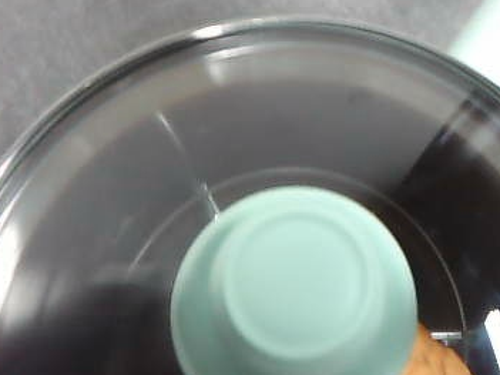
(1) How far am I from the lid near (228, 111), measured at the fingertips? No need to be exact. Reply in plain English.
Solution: Distance from the claw tips to the lid near (228, 111) is estimated at 7 centimetres.
